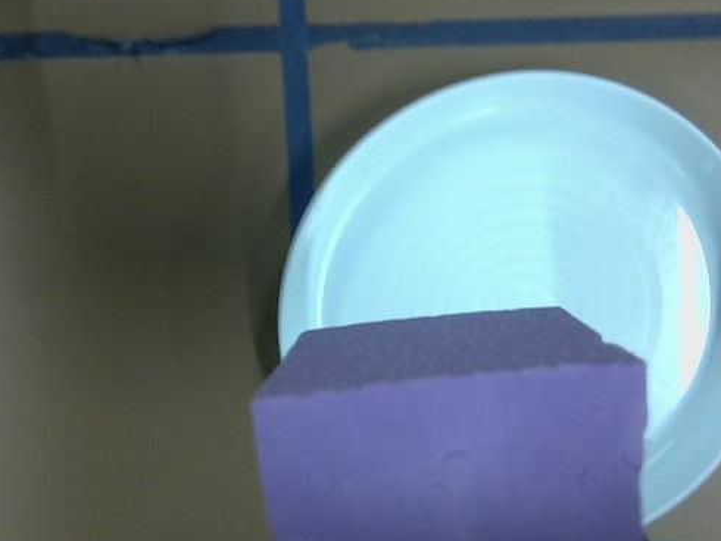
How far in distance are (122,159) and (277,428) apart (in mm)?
179

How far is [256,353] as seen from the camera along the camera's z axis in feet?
0.882

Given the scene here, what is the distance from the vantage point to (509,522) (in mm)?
109

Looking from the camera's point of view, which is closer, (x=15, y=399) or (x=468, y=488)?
(x=468, y=488)

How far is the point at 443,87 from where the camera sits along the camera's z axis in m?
0.253

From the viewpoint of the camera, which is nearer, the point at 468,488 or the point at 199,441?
the point at 468,488

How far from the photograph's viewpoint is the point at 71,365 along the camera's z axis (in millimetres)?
269

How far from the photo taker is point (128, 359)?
0.880ft

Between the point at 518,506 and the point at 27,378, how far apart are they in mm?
223

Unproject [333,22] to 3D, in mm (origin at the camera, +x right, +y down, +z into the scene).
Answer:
(-10, -92, 251)

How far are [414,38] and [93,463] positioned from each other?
0.206 meters

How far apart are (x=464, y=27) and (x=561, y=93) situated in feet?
0.144

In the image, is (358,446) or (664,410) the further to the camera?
(664,410)

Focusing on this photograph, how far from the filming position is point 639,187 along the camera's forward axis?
255 millimetres

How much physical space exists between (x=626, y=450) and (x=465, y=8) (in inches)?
7.51

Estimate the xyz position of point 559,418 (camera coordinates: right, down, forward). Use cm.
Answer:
(3.1, 2.3, 10.6)

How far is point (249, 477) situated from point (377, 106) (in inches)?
6.08

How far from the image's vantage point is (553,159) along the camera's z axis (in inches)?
9.98

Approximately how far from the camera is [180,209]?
0.261 metres

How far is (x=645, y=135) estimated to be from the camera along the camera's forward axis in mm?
249

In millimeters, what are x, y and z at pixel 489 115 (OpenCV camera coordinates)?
(48, -58, 249)
